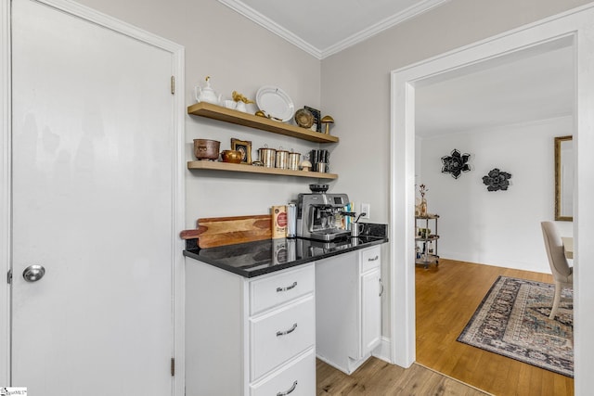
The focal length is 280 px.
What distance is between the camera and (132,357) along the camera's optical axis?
146cm

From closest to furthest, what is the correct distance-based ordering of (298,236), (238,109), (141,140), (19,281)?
(19,281), (141,140), (238,109), (298,236)

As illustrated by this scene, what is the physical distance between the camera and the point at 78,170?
4.26 ft

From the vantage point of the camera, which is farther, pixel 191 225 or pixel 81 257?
pixel 191 225

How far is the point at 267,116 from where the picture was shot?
6.66ft

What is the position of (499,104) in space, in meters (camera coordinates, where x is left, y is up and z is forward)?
(-2.61, 1.21, 3.65)

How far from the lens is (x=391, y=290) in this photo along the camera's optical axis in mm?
2062

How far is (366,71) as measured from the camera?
2248 mm

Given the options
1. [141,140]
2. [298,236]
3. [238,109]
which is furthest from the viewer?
[298,236]

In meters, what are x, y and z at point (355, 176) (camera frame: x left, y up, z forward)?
(-0.48, 0.17, 2.32)

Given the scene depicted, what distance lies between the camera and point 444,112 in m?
3.99

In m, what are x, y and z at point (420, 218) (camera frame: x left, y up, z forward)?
(-2.07, -0.34, 4.74)

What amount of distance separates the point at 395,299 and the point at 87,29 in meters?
2.39

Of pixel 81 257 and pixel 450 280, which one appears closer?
pixel 81 257

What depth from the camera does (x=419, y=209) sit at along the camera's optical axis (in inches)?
193

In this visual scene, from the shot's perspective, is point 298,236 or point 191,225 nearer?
point 191,225

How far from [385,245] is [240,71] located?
1623mm

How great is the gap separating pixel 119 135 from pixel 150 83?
1.11 feet

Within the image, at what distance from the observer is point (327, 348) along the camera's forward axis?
2.07 meters

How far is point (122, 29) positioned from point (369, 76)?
166 centimetres

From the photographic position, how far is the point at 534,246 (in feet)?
14.8

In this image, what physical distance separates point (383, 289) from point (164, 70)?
2.04m

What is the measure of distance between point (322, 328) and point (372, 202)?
1.02 metres
